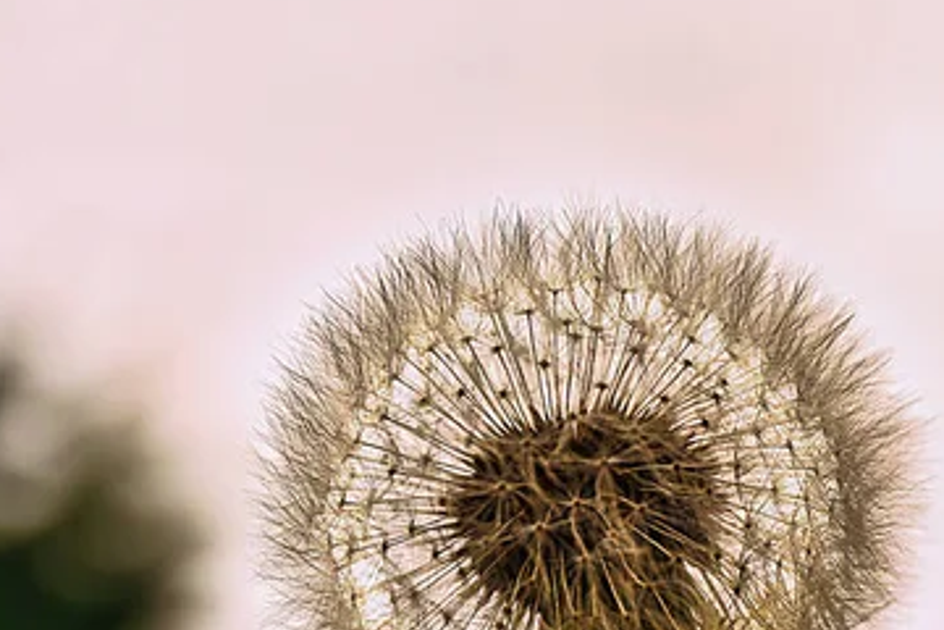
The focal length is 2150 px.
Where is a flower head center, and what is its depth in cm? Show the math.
Position in the image: (583, 513)
Opposite edges: (454, 528), (714, 494)
Size in the image = √((714 - 454)² + (528 - 494)²) = 262 px
Actual size ≈ 1.8 cm
Depth = focal length × actual size / size in the image = 2150 × 1.8 / 262 = 14.8 cm
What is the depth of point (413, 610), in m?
0.150
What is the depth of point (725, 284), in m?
0.155
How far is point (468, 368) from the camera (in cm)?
15.1
